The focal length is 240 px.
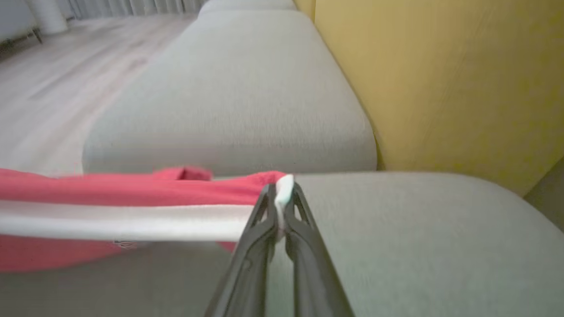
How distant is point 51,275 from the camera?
0.624 ft

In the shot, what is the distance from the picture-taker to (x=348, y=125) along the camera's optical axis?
0.454m

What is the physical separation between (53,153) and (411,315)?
4.163 ft

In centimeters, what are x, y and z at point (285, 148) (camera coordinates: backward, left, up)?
(-41.7, -0.5, 1.7)

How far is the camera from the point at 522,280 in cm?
20.1

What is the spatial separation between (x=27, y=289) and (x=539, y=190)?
763 mm

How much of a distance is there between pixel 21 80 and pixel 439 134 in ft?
7.515

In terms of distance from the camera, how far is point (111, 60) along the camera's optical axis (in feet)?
5.696

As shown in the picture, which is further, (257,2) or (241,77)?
(257,2)

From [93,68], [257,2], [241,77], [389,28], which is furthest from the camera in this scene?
[93,68]

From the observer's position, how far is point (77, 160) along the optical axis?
2.926ft

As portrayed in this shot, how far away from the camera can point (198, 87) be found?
0.506m

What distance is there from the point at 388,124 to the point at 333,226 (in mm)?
300

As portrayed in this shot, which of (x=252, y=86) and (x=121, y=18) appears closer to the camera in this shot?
(x=252, y=86)

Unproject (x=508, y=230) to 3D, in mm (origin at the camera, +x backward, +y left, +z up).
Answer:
(-248, -241, -76)

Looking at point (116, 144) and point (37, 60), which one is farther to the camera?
point (37, 60)

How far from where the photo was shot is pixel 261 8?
1.322 metres

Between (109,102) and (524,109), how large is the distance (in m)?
1.554

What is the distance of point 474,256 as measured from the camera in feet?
0.714

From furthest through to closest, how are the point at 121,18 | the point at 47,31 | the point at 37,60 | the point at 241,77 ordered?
1. the point at 121,18
2. the point at 47,31
3. the point at 37,60
4. the point at 241,77

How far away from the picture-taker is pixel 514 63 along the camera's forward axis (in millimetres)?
299

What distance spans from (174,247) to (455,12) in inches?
16.79

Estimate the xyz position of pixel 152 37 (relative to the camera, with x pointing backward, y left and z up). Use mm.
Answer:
(-2172, 1156, 1079)
